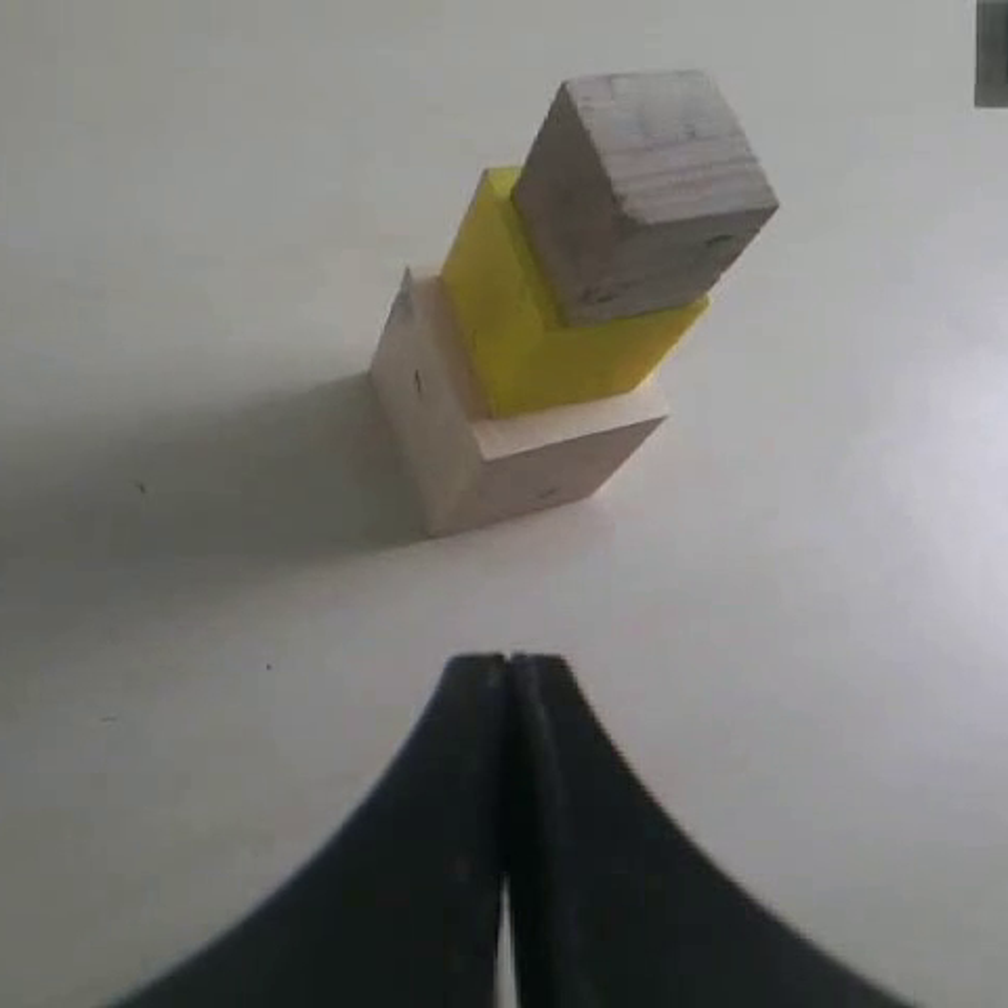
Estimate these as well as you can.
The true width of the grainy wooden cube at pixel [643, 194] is 7cm.
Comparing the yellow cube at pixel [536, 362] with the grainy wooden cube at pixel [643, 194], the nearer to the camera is the grainy wooden cube.
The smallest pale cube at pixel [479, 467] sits 36cm from the camera.
